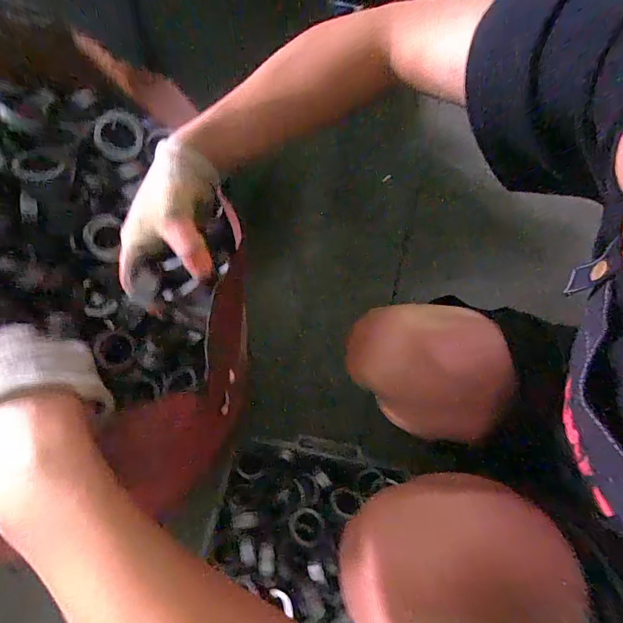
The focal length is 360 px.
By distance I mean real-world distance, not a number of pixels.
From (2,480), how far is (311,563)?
44.2cm

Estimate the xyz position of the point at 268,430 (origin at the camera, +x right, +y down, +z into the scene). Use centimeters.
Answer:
(-7.0, 19.7, 60.0)

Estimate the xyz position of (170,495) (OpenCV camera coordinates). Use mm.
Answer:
(-206, 269, 529)

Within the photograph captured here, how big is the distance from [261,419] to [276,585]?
223mm

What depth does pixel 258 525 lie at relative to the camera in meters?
0.534

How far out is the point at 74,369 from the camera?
0.224 meters

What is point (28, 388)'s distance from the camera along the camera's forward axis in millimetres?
200

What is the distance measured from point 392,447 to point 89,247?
548 mm

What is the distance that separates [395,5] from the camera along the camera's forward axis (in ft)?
1.075

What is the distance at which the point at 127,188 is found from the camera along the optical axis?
0.484 meters

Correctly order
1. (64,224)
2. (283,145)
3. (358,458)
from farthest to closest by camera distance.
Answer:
(358,458), (64,224), (283,145)

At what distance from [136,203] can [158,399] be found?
0.920ft

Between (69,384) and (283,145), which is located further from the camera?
(283,145)

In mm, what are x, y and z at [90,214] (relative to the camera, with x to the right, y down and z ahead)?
(-290, -128, 477)

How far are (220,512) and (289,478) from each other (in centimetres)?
11.2

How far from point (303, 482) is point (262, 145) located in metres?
0.490

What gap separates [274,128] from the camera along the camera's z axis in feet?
1.203

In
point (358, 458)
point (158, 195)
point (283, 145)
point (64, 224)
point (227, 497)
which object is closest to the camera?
point (158, 195)

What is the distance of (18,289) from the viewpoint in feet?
1.409

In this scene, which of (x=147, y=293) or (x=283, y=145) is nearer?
(x=147, y=293)

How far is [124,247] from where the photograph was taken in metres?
0.312

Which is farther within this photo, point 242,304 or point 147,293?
point 242,304

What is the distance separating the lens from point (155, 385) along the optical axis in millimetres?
485
